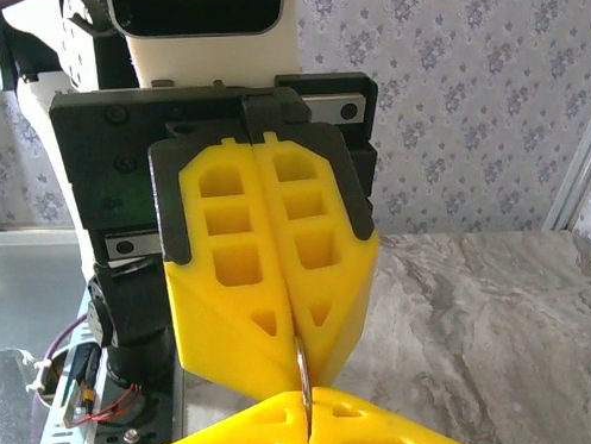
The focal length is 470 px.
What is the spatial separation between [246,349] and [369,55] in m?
0.668

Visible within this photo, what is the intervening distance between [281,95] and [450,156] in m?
0.729

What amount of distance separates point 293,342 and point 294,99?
0.244 feet

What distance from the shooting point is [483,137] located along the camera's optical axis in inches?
31.61

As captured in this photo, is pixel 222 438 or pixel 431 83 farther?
pixel 431 83

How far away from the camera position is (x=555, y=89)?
0.781 meters

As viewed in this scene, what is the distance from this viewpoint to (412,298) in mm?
656

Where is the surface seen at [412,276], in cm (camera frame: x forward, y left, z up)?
(70.1, -17.7, -8.3)

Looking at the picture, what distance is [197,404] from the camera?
0.479 metres

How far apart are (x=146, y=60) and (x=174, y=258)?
73mm

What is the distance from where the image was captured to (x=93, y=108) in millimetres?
127

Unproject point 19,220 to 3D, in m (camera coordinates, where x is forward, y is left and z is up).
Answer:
(0.729, 0.432, 0.002)

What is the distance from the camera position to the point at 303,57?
2.225ft

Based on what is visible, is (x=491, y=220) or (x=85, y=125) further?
(x=491, y=220)

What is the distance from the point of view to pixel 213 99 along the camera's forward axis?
135 millimetres

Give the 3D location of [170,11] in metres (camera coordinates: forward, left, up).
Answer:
(0.123, 0.032, 0.055)

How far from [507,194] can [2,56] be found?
81.2 centimetres

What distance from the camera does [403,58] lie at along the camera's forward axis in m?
0.706

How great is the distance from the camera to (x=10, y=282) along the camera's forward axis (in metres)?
0.612

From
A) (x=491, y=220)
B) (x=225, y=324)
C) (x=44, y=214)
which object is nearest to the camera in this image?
(x=225, y=324)

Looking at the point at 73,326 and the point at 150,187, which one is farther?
the point at 73,326

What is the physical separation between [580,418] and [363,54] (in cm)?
54.9

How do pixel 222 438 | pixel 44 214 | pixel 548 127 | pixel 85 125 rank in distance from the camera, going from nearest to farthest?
pixel 222 438 < pixel 85 125 < pixel 44 214 < pixel 548 127
